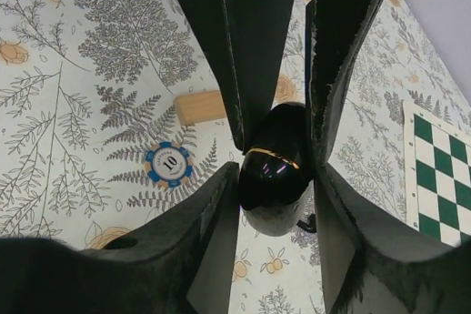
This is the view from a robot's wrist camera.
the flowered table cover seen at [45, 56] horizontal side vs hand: Left.
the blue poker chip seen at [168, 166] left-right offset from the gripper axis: 90 mm to the left.
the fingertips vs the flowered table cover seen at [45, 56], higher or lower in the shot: Lower.
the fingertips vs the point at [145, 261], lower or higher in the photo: Higher.
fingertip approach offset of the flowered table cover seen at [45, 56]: 160 mm.
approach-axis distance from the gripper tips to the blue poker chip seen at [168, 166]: 100 mm.
